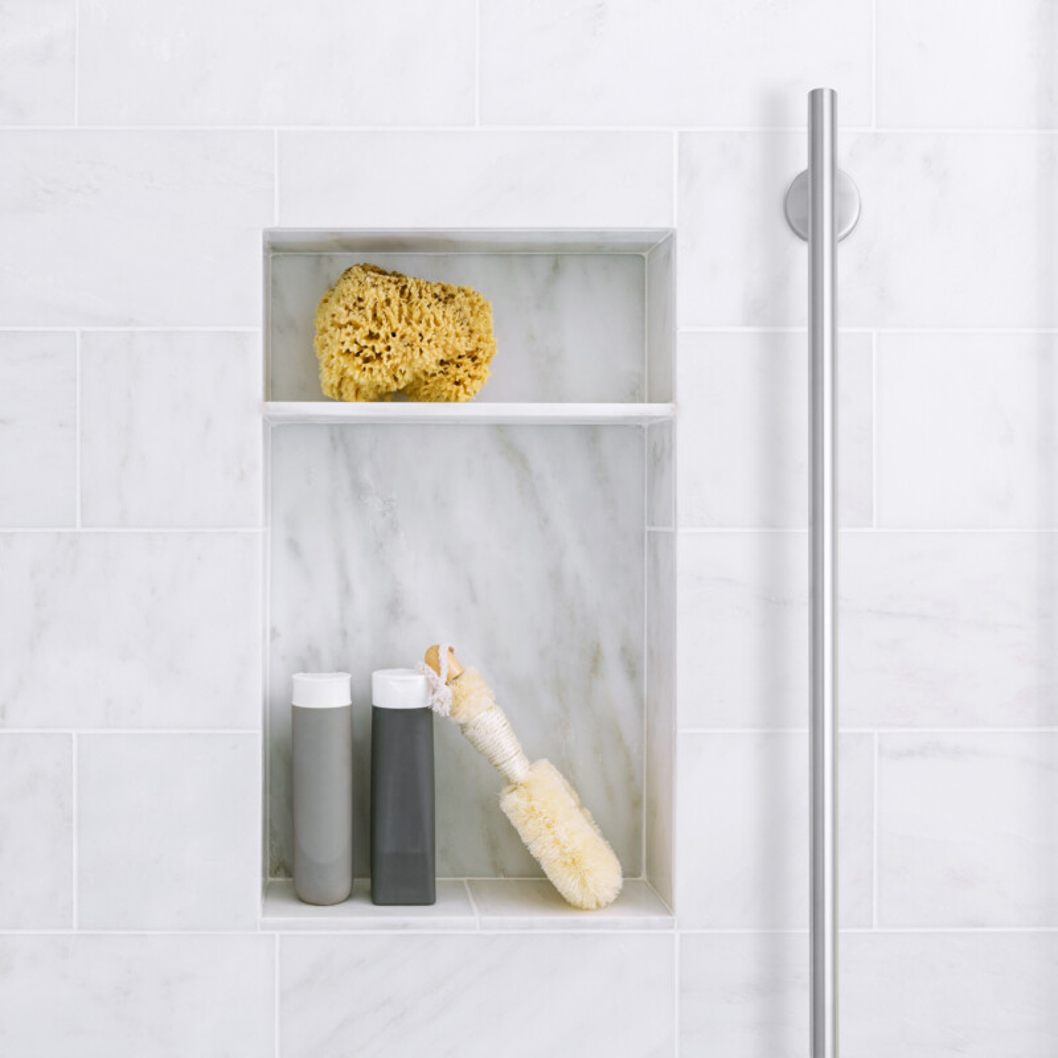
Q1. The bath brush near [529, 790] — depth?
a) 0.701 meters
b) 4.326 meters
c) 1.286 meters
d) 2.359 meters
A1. c)

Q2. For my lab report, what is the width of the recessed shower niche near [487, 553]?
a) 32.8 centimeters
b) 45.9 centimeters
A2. a)

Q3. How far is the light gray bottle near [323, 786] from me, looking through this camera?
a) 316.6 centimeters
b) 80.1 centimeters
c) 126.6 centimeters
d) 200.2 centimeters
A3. c)

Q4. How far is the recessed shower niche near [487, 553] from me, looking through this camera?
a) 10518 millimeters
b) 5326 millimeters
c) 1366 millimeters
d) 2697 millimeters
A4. c)

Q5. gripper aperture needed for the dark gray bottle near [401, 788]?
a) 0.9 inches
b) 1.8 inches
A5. b)

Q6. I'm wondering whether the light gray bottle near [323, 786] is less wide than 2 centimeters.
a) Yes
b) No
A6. b)

